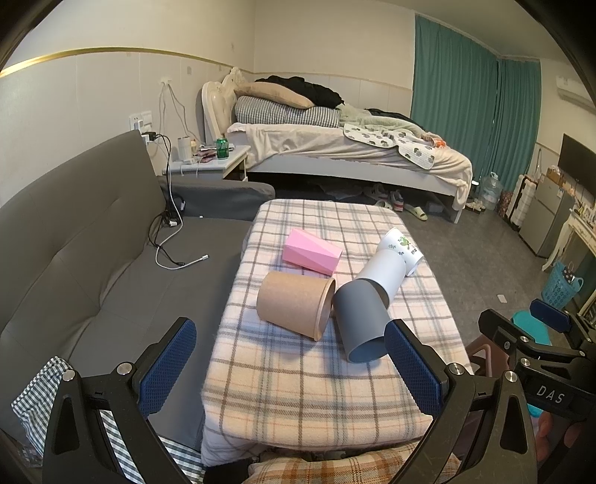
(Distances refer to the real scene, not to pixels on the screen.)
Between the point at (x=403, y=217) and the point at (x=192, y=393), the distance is 178.3 centimetres.
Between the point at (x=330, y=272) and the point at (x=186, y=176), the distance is 91.1 centimetres.
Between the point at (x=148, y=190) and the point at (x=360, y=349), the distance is 95.0 centimetres.
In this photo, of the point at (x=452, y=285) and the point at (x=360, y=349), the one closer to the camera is the point at (x=360, y=349).
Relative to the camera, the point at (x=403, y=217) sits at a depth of 165.2 centimetres.
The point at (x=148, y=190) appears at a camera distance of 80.5 centimetres.
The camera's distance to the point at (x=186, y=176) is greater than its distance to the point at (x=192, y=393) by 57.5 centimetres.
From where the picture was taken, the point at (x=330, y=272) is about 40.0 centimetres away.
